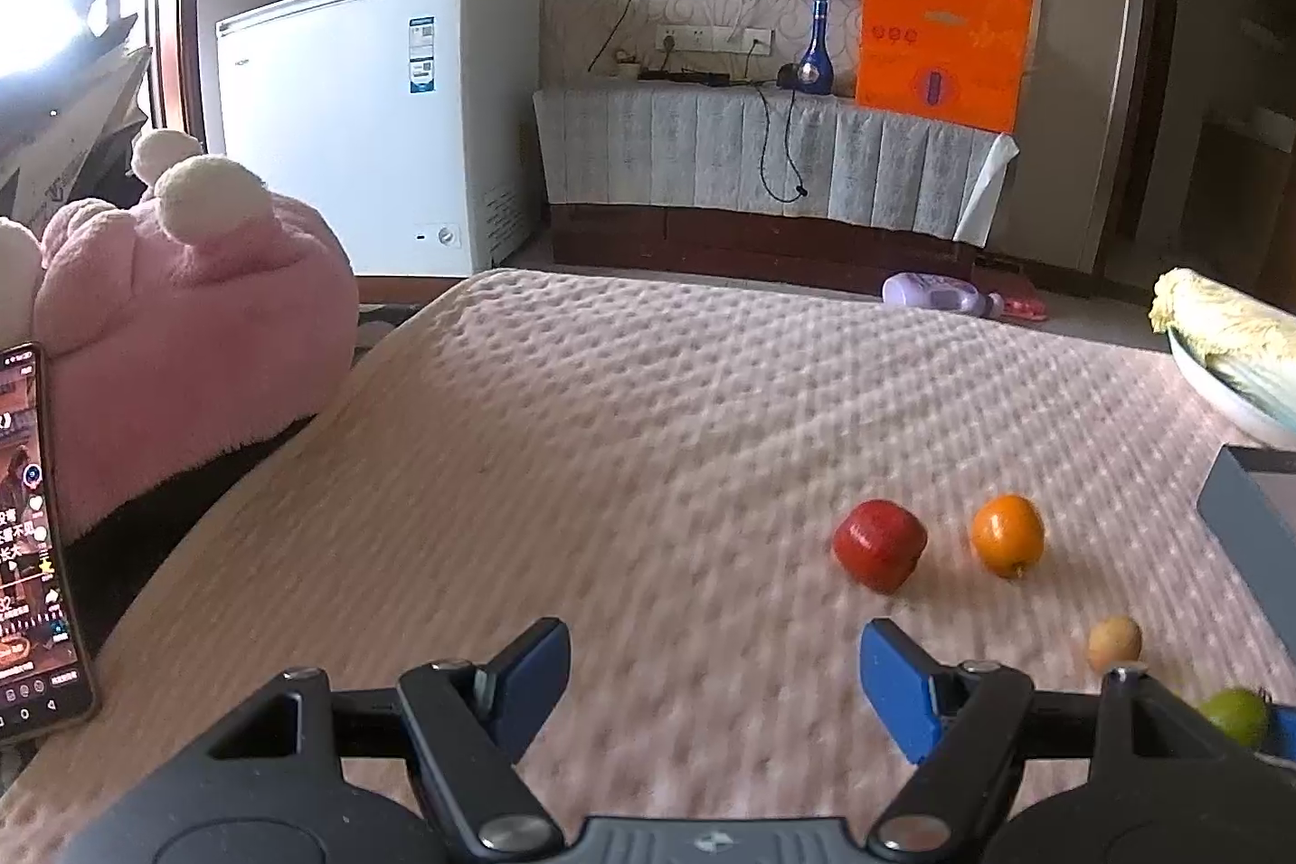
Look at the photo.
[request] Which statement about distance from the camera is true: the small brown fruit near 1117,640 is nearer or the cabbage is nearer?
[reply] The small brown fruit is nearer
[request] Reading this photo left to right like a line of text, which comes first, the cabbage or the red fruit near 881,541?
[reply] The red fruit
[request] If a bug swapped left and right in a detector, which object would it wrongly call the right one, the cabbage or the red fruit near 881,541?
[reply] The red fruit
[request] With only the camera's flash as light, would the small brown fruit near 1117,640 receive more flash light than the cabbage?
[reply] Yes
